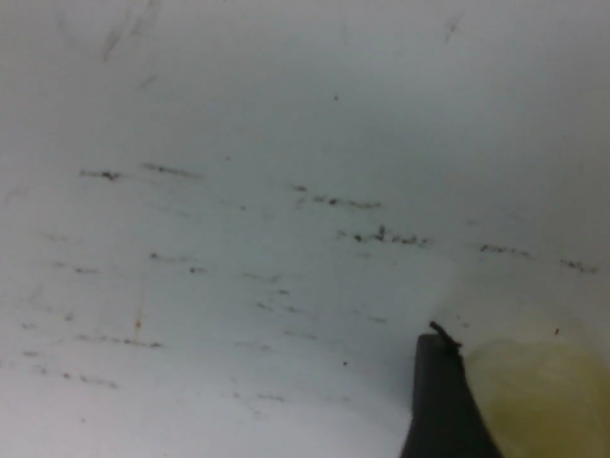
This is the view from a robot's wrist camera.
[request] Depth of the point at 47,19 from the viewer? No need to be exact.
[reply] 11 centimetres
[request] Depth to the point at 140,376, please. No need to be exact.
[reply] 12 centimetres
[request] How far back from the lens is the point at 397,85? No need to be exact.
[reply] 11 centimetres
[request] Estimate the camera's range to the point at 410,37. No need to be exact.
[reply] 11 centimetres
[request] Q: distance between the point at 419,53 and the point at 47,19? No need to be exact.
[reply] 7 centimetres
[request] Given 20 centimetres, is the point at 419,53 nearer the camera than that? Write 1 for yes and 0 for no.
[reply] 1
